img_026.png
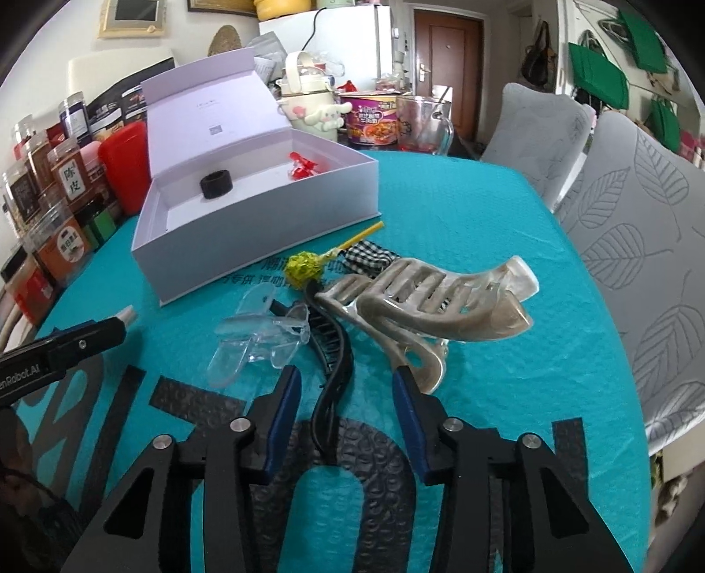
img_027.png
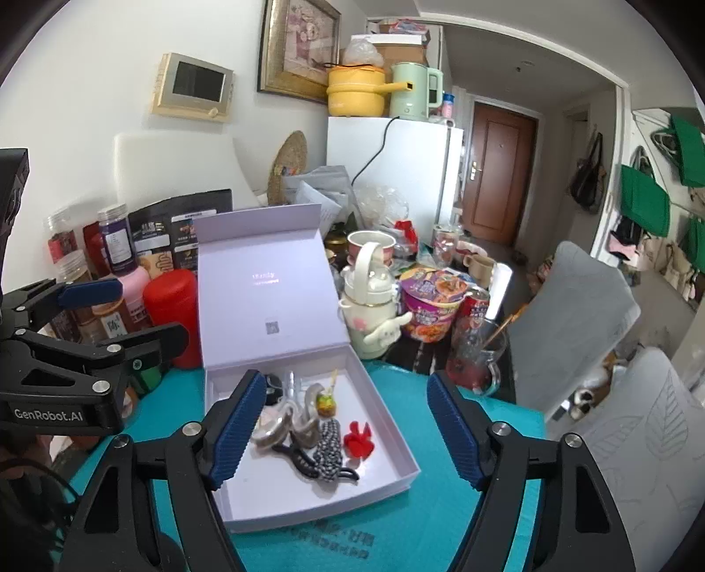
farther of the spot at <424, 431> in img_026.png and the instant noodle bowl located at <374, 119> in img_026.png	The instant noodle bowl located at <374, 119> in img_026.png.
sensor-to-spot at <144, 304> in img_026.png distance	19.4 centimeters.
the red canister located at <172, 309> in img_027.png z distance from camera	34.5 centimeters.
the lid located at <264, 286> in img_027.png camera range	41.2 centimeters.
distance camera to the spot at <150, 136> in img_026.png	28.9 centimeters.
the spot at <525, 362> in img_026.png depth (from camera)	13.9 centimeters.
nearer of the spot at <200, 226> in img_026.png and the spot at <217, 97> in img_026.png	The spot at <200, 226> in img_026.png.
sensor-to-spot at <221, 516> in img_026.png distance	4.2 centimeters.
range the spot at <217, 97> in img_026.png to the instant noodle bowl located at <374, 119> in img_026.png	28.8 centimeters.
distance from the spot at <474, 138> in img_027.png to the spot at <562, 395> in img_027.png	353.4 centimeters.
